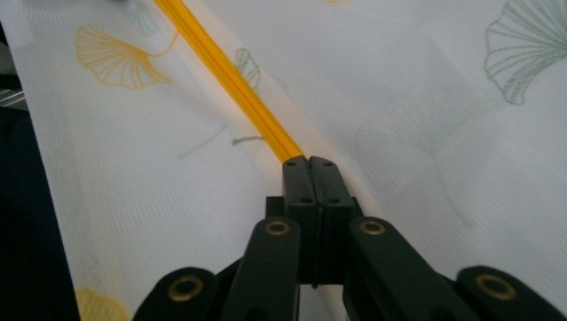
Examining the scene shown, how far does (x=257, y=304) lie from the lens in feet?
0.147

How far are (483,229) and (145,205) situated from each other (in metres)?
0.124

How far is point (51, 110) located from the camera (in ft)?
0.437

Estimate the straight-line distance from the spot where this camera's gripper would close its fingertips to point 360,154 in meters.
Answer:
0.023

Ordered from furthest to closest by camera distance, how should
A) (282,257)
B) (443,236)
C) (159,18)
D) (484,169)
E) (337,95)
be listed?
1. (159,18)
2. (337,95)
3. (484,169)
4. (443,236)
5. (282,257)

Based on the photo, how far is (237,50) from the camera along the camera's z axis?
15.4 cm

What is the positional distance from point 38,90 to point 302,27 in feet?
0.449

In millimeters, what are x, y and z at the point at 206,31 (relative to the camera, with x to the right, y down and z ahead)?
(-42, -71, 161)

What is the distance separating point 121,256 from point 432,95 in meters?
0.144

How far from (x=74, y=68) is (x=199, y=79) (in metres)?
0.067

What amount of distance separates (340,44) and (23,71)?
6.48 inches

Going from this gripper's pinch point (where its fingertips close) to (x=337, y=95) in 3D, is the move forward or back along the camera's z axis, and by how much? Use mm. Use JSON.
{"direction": "forward", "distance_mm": 29}

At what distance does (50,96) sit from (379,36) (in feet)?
0.537

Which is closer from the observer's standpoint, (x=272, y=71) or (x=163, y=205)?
(x=163, y=205)

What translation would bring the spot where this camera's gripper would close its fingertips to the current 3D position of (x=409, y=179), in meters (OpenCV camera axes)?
(0.045, 0.002, 0.010)

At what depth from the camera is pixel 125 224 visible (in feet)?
0.338

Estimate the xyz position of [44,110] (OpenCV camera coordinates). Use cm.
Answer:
(-11.1, -2.3, 13.4)

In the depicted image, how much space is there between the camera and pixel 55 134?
12.5 cm

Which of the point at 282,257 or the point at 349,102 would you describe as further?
the point at 349,102

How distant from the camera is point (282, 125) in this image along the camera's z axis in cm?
12.3

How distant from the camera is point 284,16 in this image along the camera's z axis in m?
0.160

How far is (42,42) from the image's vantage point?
0.161m

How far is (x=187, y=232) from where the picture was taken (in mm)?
101

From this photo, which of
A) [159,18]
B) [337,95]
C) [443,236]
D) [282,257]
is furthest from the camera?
[159,18]

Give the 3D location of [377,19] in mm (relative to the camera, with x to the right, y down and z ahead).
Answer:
(49, -73, 149)

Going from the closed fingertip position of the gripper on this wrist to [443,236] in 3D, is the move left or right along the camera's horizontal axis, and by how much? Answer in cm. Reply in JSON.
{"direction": "right", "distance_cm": 4.6}

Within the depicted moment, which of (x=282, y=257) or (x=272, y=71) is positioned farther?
(x=272, y=71)
